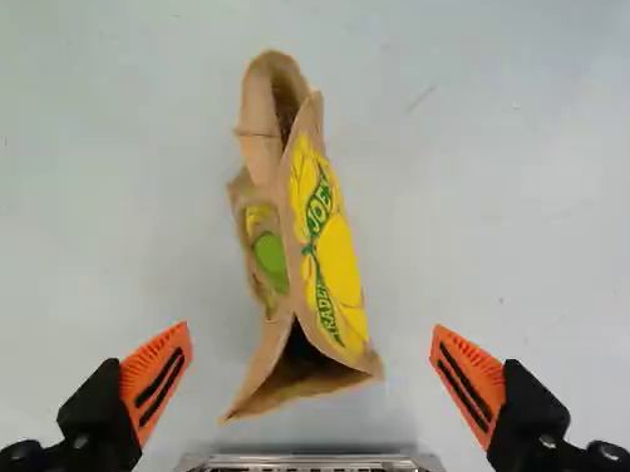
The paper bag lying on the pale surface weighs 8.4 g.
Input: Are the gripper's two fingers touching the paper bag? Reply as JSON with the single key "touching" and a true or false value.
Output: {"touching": false}
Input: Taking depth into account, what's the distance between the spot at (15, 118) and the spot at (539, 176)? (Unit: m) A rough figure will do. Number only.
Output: 1.14
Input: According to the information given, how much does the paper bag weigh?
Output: The paper bag weighs 8.4 g.
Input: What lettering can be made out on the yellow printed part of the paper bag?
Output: It has a Trader Joe's logo, partly hidden by the folds.
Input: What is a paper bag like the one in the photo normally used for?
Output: Carrying groceries
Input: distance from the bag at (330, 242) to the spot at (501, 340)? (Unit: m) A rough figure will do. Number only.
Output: 0.49
